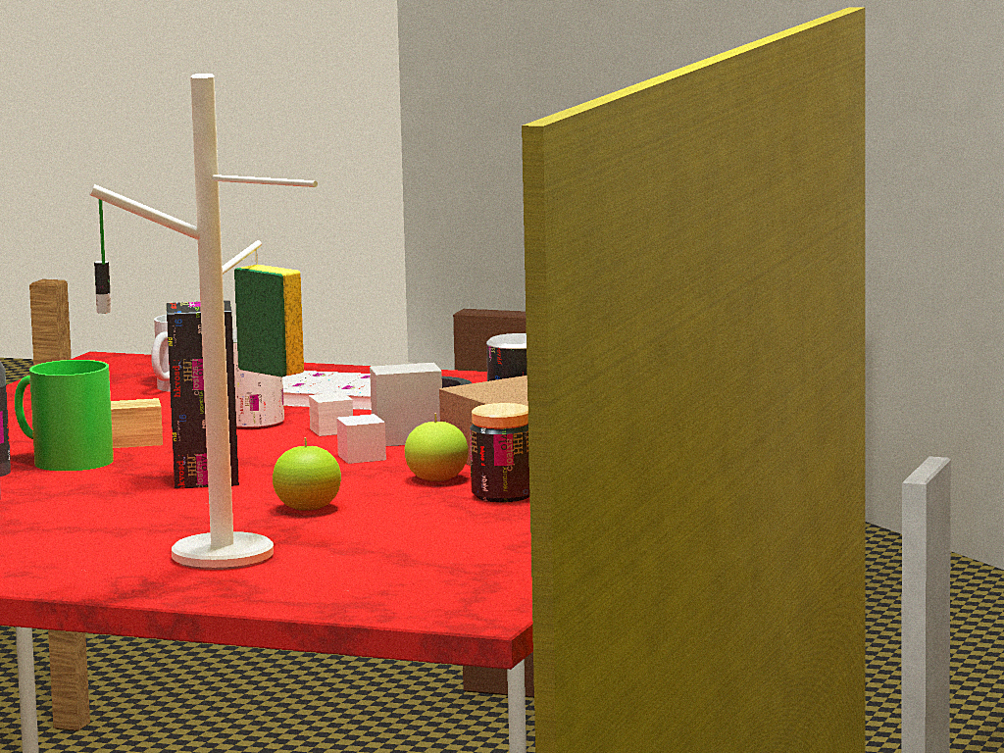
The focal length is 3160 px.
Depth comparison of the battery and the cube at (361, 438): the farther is the cube.
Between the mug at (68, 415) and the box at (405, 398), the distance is 0.4 meters.
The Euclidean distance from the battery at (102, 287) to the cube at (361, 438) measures 0.5 meters.
